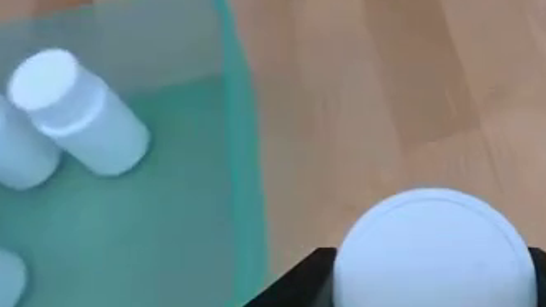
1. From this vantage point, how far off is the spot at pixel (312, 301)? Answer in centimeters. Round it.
Approximately 8 cm.
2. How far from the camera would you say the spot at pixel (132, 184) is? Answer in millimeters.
About 327 mm from the camera.
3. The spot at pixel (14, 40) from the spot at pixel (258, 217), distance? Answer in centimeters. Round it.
Somewhere around 17 cm.
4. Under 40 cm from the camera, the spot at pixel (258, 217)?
Yes
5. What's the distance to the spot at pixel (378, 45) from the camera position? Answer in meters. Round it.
I'd say 0.33 m.
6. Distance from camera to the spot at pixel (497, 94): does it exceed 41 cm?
No
